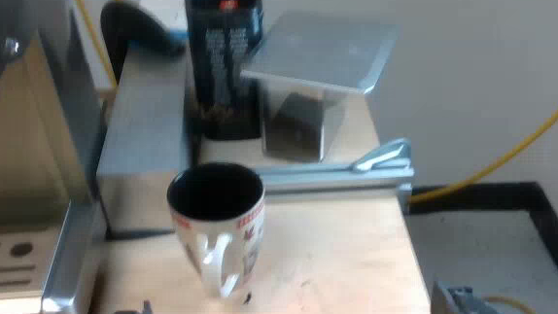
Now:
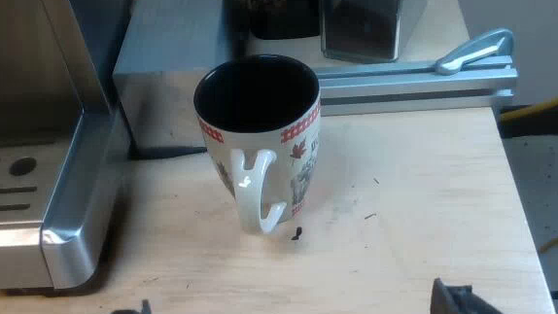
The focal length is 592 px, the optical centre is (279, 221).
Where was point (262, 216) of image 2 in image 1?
[221, 285]
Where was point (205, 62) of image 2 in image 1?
[171, 164]
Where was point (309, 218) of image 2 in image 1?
[257, 285]
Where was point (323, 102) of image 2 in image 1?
[266, 194]
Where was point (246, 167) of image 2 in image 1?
[209, 248]
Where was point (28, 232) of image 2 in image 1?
[30, 303]
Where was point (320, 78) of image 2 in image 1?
[263, 176]
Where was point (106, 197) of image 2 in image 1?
[91, 273]
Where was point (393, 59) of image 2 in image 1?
[319, 160]
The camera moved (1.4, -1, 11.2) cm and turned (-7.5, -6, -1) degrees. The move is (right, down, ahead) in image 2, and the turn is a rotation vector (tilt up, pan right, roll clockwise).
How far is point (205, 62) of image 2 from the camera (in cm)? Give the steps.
In image 1: (171, 164)
Lens distortion: small
With the camera's turn undone = (171, 164) rotated by (7.5, 6, 1) degrees = (234, 84)
Parallax in x = 234 - 205 = 29 px
Pixels from centre = 234 - 279 = -45 px
Depth = (focal length × move right - pixels from centre × move ahead) / parallax = (592 × 1.4 - (-45) × 11.2) / 29 = (828.8 - (-504)) / 29 = 1332.8 / 29 = 46.0 cm
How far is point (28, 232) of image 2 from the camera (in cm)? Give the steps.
In image 1: (30, 303)
Lens distortion: small
With the camera's turn undone = (30, 303) rotated by (7.5, 6, 1) degrees = (101, 220)
Parallax in x = 101 - 28 = 73 px
Pixels from centre = 101 - 279 = -178 px
Depth = (focal length × move right - pixels from centre × move ahead) / parallax = (592 × 1.4 - (-178) × 11.2) / 73 = (828.8 - (-1993.6)) / 73 = 2822.4 / 73 = 38.7 cm
